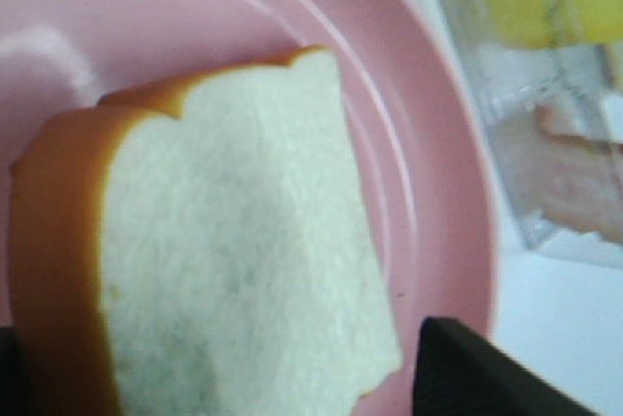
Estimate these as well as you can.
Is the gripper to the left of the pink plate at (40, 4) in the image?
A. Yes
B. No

B.

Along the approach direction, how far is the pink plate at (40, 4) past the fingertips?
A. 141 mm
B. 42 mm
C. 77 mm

C.

